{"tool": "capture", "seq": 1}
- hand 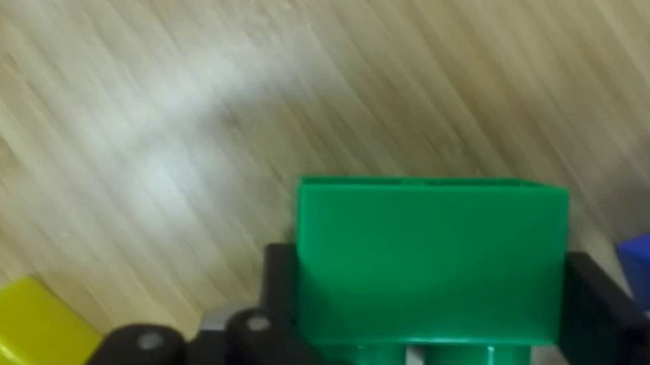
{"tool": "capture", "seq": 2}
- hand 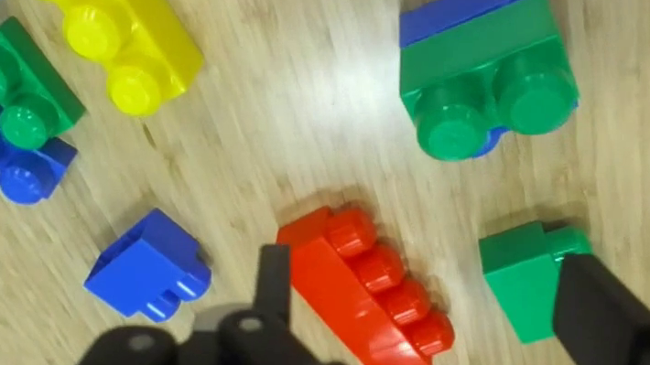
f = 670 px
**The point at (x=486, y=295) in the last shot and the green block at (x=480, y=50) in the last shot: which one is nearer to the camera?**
The green block at (x=480, y=50) in the last shot is closest.

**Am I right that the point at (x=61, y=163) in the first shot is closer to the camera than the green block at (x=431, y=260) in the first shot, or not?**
no

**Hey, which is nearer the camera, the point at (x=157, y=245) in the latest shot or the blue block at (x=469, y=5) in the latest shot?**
The blue block at (x=469, y=5) in the latest shot.

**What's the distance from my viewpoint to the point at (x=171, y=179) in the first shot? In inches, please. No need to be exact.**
Estimated at 7 inches.

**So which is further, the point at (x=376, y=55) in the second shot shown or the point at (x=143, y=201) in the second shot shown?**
It's the point at (x=143, y=201) in the second shot shown.

